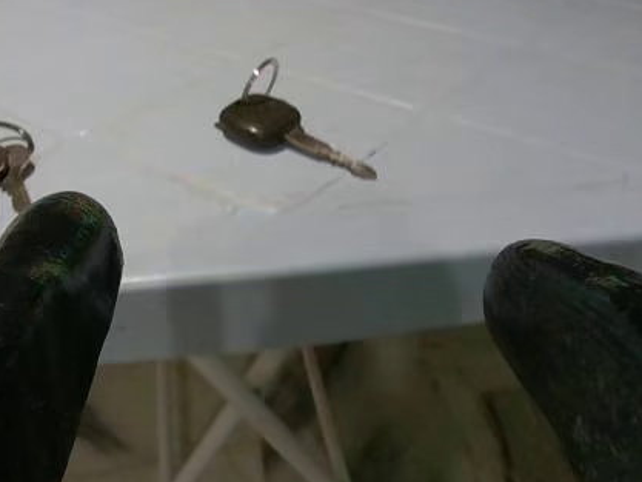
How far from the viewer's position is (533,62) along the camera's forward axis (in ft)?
1.23

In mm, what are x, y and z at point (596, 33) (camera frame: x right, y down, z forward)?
(181, -137, 421)

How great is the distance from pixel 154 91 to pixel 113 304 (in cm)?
24.2

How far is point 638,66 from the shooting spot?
0.38 meters

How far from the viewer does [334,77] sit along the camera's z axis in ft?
1.12

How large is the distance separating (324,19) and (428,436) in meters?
0.71

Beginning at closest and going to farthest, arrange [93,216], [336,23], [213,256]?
1. [93,216]
2. [213,256]
3. [336,23]

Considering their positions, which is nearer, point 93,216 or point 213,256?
point 93,216

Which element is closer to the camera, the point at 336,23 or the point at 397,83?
the point at 397,83

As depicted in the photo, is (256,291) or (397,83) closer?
(256,291)

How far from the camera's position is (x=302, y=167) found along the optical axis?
0.896ft

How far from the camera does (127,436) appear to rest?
36.00 inches

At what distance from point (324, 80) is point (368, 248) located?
5.49 inches

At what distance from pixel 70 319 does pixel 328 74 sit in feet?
0.95

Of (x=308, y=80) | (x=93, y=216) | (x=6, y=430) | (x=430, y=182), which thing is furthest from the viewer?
(x=308, y=80)

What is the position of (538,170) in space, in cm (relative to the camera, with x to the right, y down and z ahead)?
(9.5, -3.1, 28.3)

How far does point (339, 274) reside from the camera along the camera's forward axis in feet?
0.76

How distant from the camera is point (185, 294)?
0.736 ft

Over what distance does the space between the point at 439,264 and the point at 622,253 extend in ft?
0.24

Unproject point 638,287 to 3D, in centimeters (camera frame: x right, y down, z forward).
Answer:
(3.8, 0.6, 8.0)

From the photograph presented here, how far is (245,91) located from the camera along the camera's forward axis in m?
0.31

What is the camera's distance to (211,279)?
223mm

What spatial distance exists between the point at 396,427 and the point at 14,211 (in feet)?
2.67
